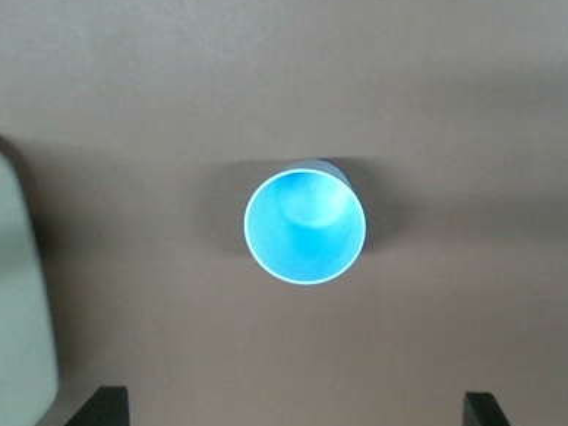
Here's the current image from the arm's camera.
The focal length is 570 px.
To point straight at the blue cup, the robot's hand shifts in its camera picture up.
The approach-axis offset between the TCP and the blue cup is 281 mm.
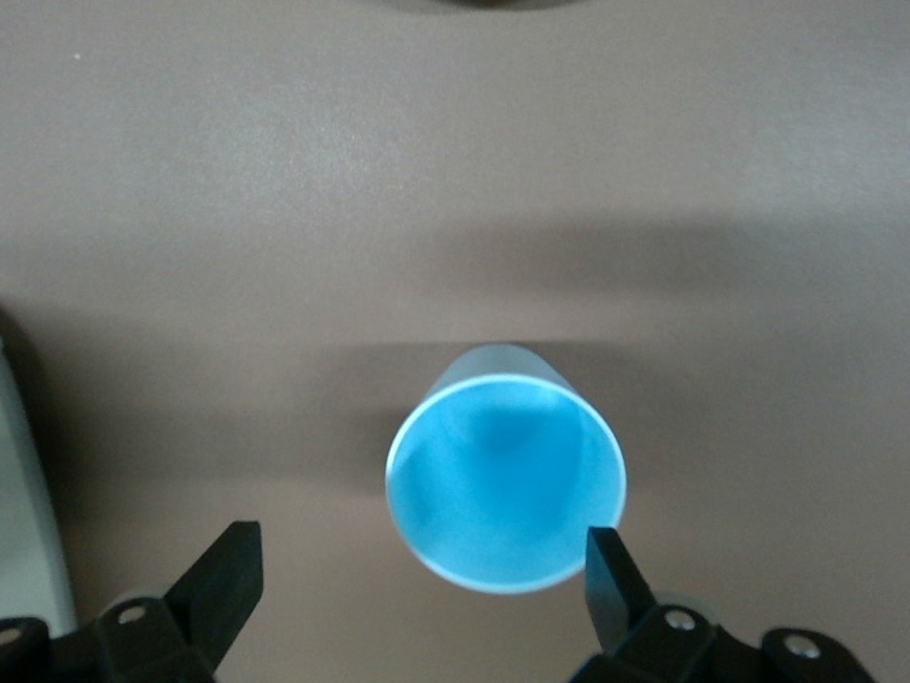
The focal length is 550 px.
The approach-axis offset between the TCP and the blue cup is 91 mm.
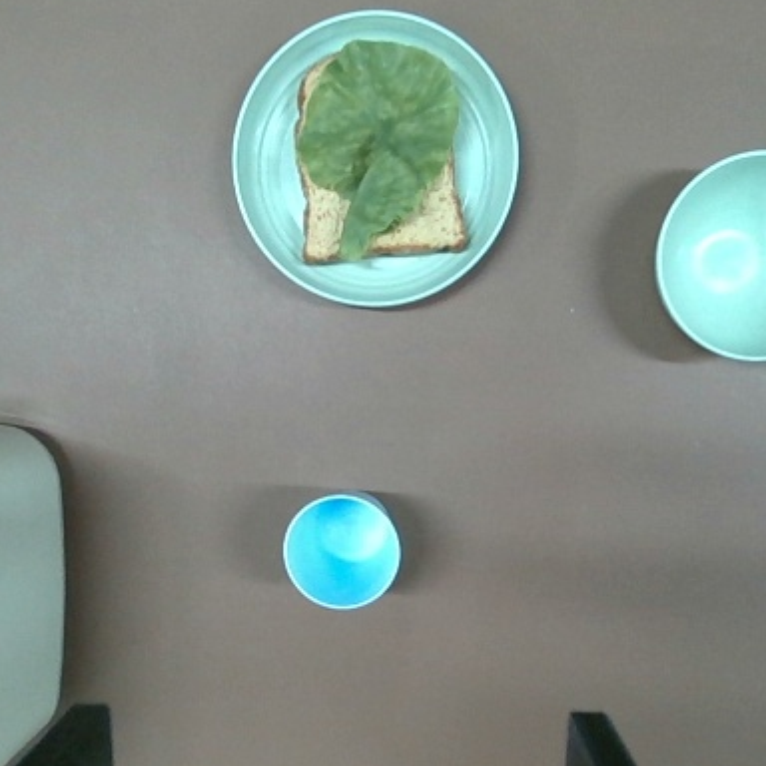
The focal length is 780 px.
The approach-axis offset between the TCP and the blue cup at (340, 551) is 425 mm.
